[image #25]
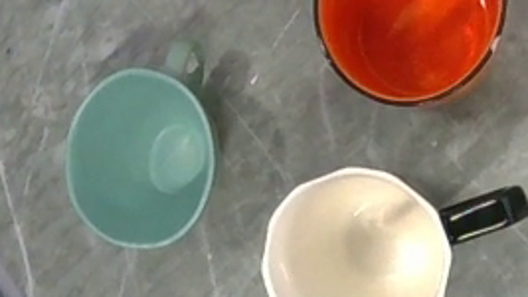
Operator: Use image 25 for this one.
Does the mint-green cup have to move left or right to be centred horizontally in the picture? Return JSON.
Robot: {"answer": "right"}
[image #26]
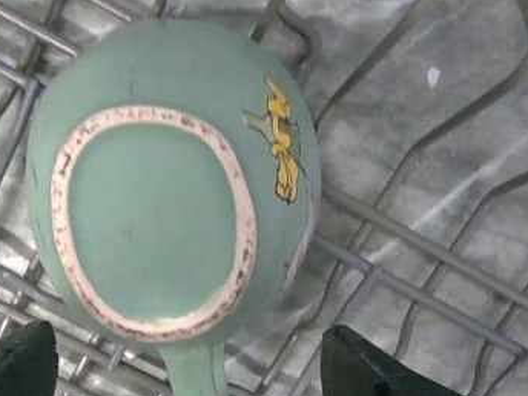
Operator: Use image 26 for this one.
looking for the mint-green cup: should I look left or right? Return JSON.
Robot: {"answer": "left"}
